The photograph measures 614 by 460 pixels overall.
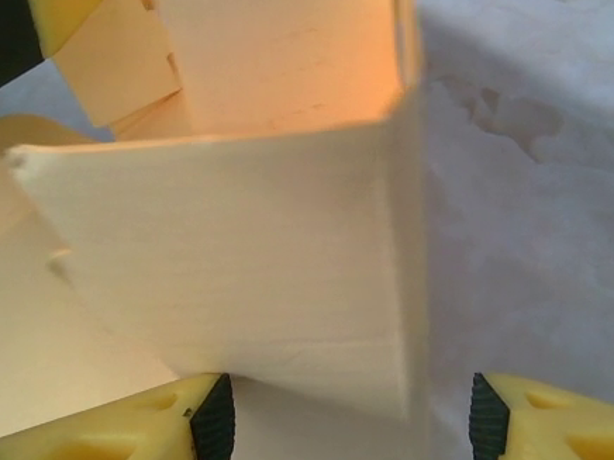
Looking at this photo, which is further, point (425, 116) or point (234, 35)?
point (425, 116)

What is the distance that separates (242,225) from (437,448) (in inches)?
5.69

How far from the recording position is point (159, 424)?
7.5cm

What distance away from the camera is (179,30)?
0.235 ft

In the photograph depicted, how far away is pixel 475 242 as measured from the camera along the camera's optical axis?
21.1 centimetres

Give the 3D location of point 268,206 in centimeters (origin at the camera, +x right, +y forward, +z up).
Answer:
(-0.4, 6.5, 0.3)

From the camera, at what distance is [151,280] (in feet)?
0.254

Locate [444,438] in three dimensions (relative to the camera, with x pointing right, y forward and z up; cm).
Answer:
(4.5, 18.3, -6.8)

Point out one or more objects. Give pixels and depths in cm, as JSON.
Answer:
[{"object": "pale side panel", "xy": [251, 259], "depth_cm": 7.2}]

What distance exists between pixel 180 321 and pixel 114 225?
0.020 m

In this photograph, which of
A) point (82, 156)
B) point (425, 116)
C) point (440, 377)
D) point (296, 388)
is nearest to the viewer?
point (82, 156)

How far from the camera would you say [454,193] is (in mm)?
223

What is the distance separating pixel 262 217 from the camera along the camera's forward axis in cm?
6.6

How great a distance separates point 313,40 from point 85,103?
16.4 centimetres

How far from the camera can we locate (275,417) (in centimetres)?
10.7

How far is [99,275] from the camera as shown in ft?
0.254

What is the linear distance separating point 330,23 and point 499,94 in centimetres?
18.6
